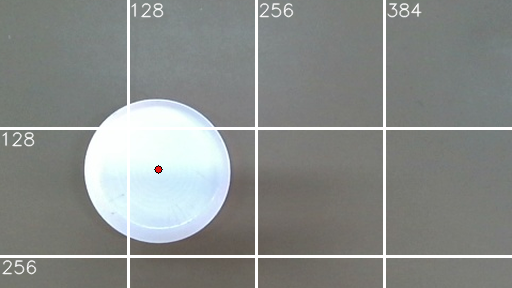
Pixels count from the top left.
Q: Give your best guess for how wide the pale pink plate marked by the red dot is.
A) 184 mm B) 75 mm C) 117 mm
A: A
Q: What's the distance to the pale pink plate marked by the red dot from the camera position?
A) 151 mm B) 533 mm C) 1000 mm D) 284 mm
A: B
